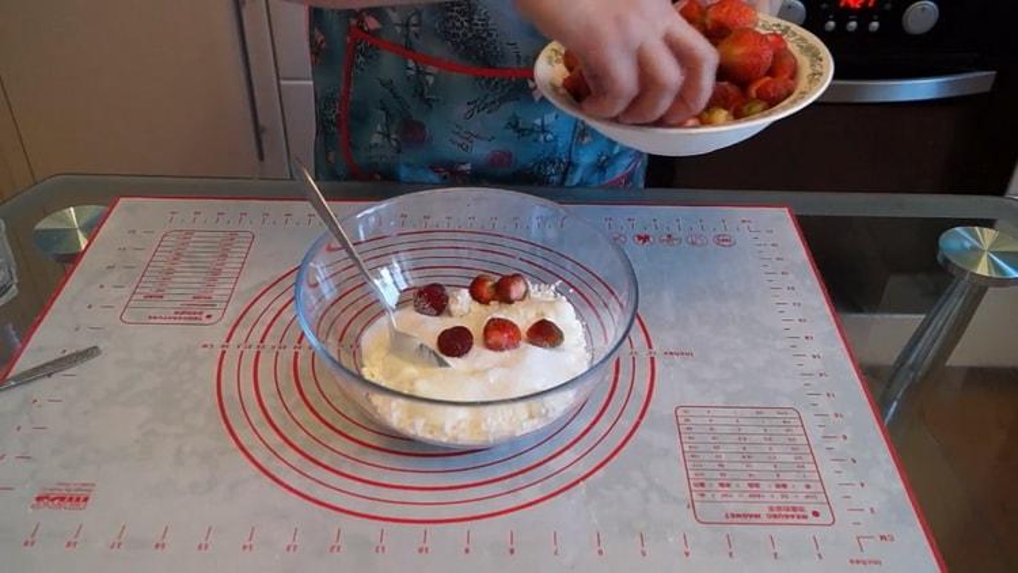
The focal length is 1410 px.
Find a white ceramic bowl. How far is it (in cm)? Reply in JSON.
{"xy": [707, 133], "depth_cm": 99.0}
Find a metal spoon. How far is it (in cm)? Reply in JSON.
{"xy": [397, 337], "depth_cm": 98.7}
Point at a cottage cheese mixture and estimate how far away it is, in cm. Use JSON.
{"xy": [478, 370], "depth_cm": 95.6}
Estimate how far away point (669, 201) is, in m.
1.197
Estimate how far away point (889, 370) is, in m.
1.032
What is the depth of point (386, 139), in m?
1.279
